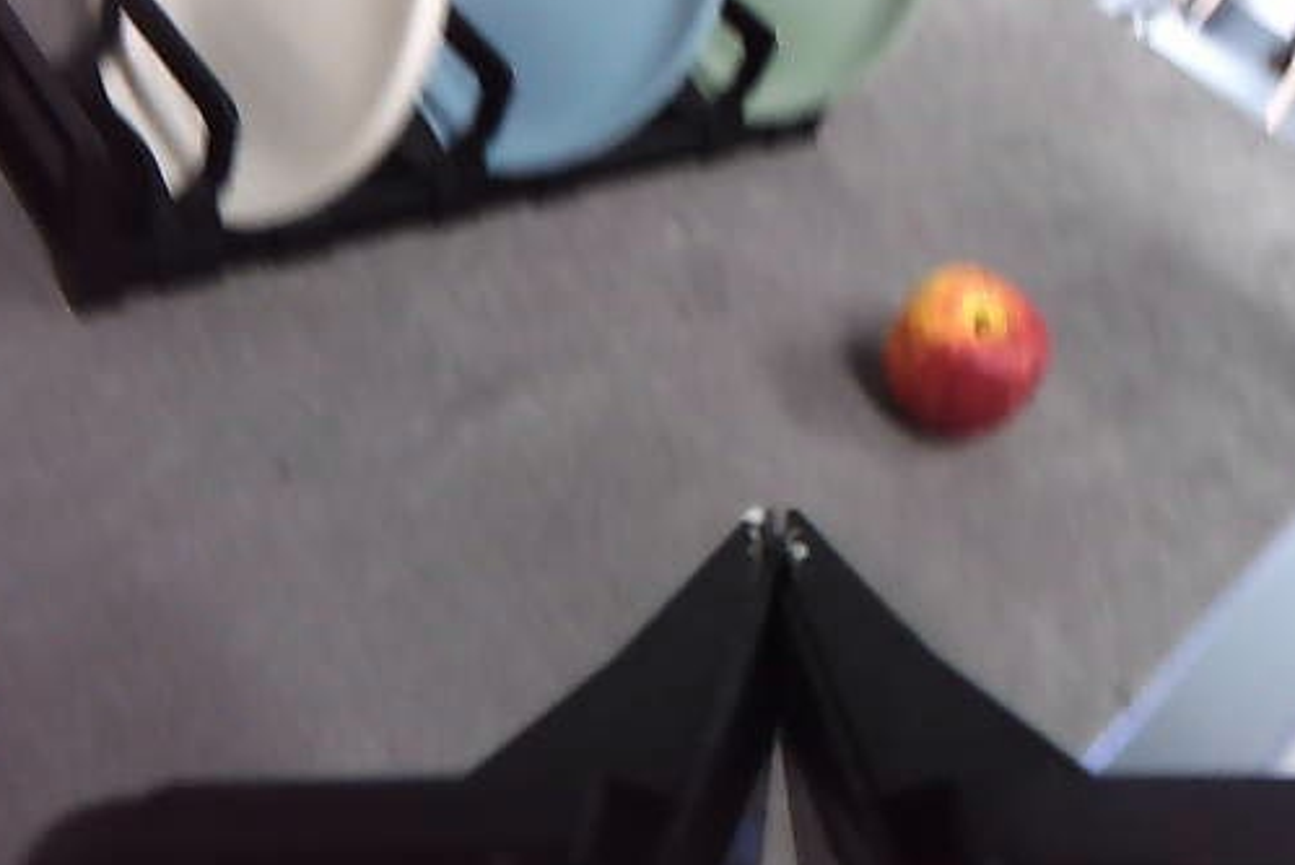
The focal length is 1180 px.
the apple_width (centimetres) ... 6.6
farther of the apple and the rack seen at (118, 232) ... apple
